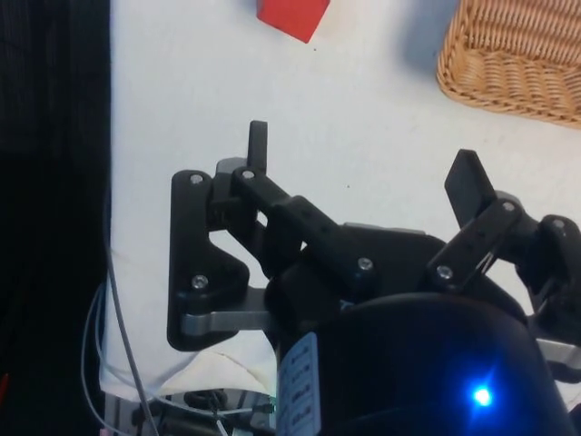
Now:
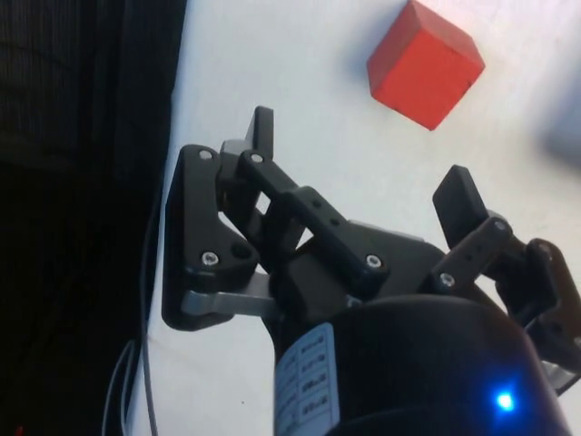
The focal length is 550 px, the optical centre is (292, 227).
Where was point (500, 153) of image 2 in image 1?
[372, 65]
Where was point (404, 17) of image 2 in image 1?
out of view
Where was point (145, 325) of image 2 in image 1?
[108, 242]
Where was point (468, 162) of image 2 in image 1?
[349, 74]
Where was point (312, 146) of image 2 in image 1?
[226, 69]
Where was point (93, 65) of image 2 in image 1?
[44, 40]
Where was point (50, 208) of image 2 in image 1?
[15, 184]
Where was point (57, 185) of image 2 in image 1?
[20, 163]
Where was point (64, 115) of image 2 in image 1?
[22, 95]
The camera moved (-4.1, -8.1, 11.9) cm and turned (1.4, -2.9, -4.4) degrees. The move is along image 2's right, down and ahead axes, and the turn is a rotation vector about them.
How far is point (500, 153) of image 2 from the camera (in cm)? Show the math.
Match in image 1: (372, 65)
Lens distortion: small
With the camera's turn undone = (372, 65) rotated by (-1.4, 2.9, 4.4) degrees = (412, 86)
Disparity in x = 412 - 500 = -88 px
Pixels from centre = 412 - 292 = 120 px
Depth = (focal length × move right - pixels from centre × move ahead) / disparity = (550 × (-4.1) - 120 × 11.9) / (-88) = (-2255 - 1428) / (-88) = -3683 / (-88) = 41.9 cm
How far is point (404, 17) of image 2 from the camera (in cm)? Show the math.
Match in image 1: out of view, so can't triangulate
Estimated depth ≈ 34.4 cm
